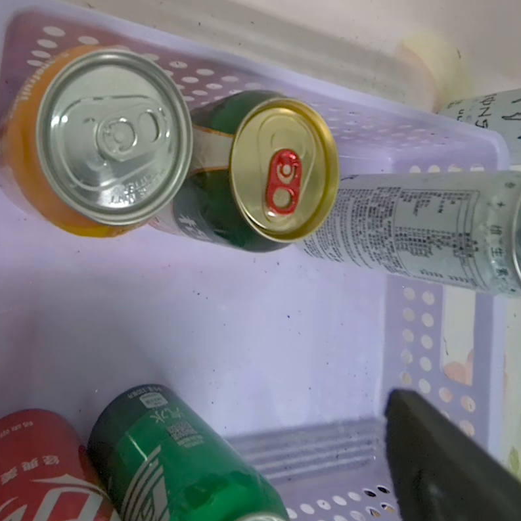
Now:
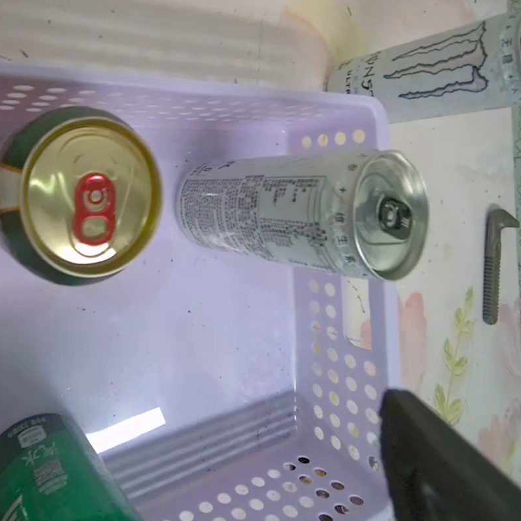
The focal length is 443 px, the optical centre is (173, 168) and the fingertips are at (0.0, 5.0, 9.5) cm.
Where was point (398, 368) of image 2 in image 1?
[498, 409]
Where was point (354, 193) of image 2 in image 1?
[514, 208]
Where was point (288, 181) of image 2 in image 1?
[433, 193]
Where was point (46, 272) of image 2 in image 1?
[230, 233]
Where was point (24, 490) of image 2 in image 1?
[162, 442]
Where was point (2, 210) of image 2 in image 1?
[206, 169]
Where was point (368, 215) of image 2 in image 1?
out of view
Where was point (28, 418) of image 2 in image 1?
[144, 385]
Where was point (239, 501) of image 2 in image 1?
[307, 518]
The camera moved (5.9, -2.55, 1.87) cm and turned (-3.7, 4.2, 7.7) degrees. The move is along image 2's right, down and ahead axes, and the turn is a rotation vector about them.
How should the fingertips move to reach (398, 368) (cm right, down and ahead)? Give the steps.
In image 1: (498, 409)
Lens distortion: small
With the camera's turn undone = (498, 409) rotated by (3.7, -4.2, -7.7) degrees = (467, 323)
Parallax in x = 467 - 398 = 69 px
Pixels from centre = 467 - 173 = 294 px
Depth = (focal length · move right - pixels from centre · move ahead) / parallax = (443 · 5.9 - 294 · 1.87) / 69 = (2613.7 - 549.78) / 69 = 2063.92 / 69 = 29.9 cm
Right of the camera ≈ 15.2 cm
Down from the camera ≈ 12.6 cm
From the fingertips = (right, down, depth) - fingertips = (15.2, 12.6, 29.9) - (0.0, 5.0, 9.5) = (15.2, 7.6, 20.4) cm
Would closing now pinch that exact spot? no
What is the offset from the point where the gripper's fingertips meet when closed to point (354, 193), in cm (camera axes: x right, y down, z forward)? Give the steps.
In image 1: (514, 208)
Lens distortion: small
With the camera's turn undone = (514, 208) rotated by (3.7, -4.2, -7.7) degrees = (465, 137)
Parallax in x = 465 - 354 = 111 px
Pixels from centre = 465 - 173 = 292 px
Depth = (focal length · move right - pixels from centre · move ahead) / parallax = (443 · 5.9 - 292 · 1.87) / 111 = (2613.7 - 546.04) / 111 = 2067.66 / 111 = 18.6 cm
Right of the camera = (x - centre x) · depth / focal length = (354 - 173) · 18.6 / 443 = 7.6 cm
Down from the camera = (y - centre y) · depth / focal length = (193 - 168) · 18.6 / 443 = 1.0 cm
From the fingertips = (right, down, depth) - fingertips = (7.6, 1.0, 18.6) - (0.0, 5.0, 9.5) = (7.6, -4.0, 9.1) cm
Would closing now pinch that exact spot? no
